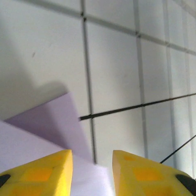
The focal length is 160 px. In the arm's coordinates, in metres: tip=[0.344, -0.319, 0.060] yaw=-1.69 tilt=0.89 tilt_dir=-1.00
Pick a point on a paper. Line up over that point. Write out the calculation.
Paper: at (33, 136)
Going straight down, the gripper lands at: (47, 143)
Gap right in the image: about -0.012 m
Gap up in the image: about 0.007 m
Image right, in the arm's axes = (cos(yaw), sin(yaw)) = (cos(-1.69), sin(-1.69)) = (-0.119, -0.993)
Image up, in the arm's axes = (-sin(yaw), cos(yaw)) = (0.993, -0.119)
Move = gap right * image right + gap up * image up = -0.012 * (-0.119, -0.993) + 0.007 * (0.993, -0.119) = (0.008, 0.011) m
Target = tip + move = (0.344, -0.319) + (0.008, 0.011) = (0.352, -0.308) m
Distance to move = sqrt(0.008^2 + 0.011^2) = 0.014 m
Lined up before the move (within 0.02 m)? 0.014 < 0.02, so yes
